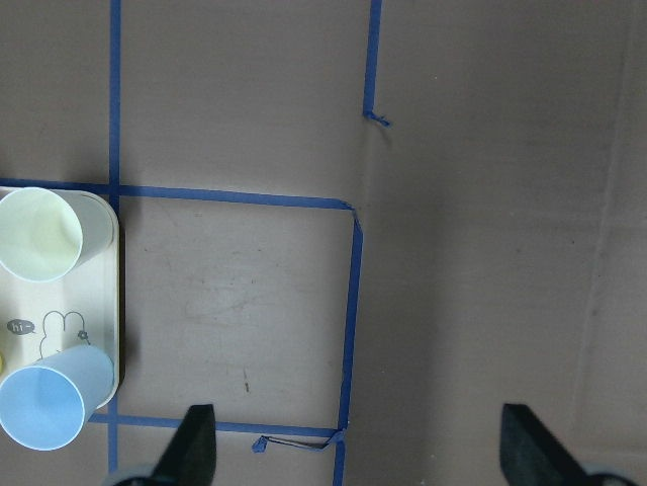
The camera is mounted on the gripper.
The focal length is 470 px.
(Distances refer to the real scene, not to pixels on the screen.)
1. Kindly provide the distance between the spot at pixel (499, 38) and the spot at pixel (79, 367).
48.9 cm.
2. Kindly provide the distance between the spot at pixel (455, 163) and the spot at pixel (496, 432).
28.3 cm.
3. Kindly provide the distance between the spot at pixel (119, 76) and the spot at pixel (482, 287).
40.5 cm.
